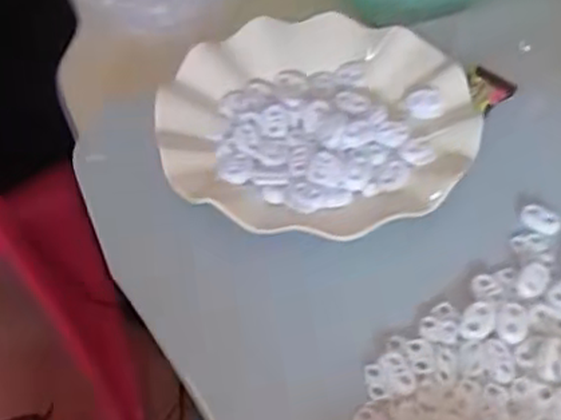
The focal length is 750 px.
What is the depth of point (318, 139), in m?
0.43
